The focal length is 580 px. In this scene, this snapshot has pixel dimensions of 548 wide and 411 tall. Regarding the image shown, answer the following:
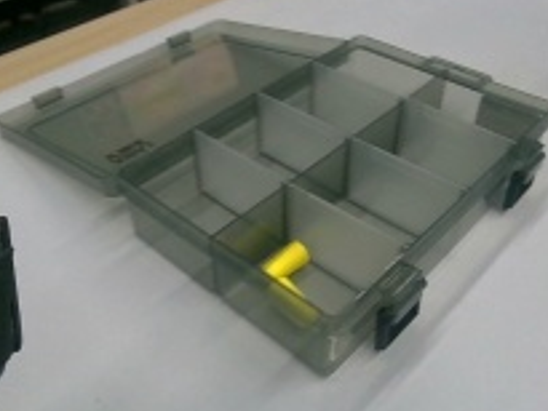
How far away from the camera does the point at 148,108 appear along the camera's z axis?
0.381m

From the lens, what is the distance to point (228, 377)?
23.9 cm

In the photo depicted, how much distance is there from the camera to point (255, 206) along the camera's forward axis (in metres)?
0.254

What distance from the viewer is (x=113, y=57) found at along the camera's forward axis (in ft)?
1.456

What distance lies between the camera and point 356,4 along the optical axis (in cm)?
51.8

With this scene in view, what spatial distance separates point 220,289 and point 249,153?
0.361 feet

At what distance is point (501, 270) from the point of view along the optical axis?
0.285 metres

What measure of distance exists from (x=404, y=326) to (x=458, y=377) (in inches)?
1.14

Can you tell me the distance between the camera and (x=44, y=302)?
266 millimetres

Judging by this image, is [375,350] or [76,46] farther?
[76,46]

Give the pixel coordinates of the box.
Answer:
[311, 164]

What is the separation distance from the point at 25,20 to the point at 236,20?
74.37 inches

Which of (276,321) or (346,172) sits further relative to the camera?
(346,172)

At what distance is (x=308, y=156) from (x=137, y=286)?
0.117 m

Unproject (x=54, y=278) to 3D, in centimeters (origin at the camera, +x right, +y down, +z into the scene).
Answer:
(-10.6, 3.6, 27.7)

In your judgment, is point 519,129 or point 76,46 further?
point 76,46

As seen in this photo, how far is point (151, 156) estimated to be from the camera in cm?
28.4

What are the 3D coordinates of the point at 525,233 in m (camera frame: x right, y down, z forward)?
(0.129, 0.014, 0.304)
